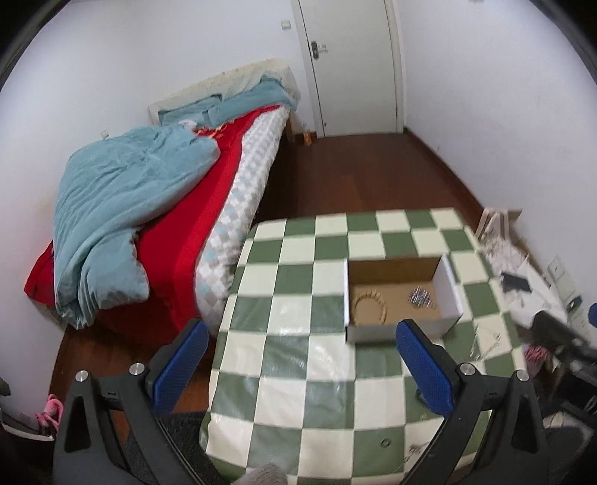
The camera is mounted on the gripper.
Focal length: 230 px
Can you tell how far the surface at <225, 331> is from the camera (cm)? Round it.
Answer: About 40 cm.
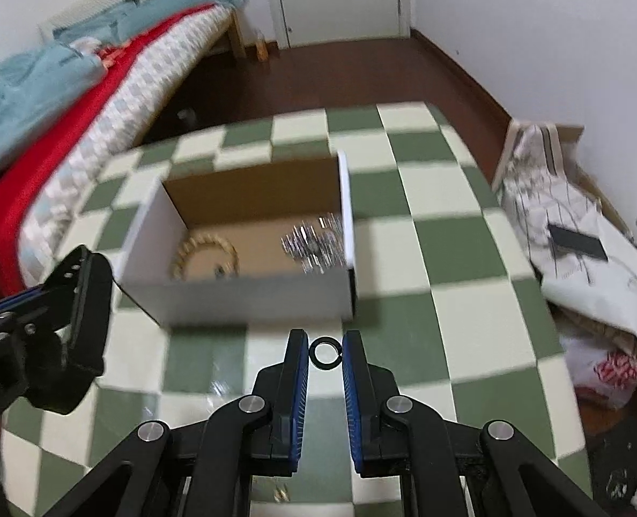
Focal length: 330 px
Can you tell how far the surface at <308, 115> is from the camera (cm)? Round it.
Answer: About 45 cm.
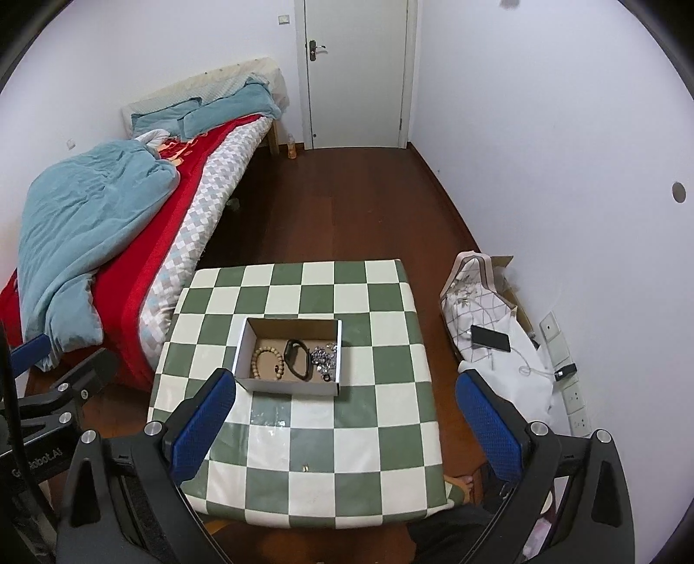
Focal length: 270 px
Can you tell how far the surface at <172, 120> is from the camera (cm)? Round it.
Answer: About 148 cm.
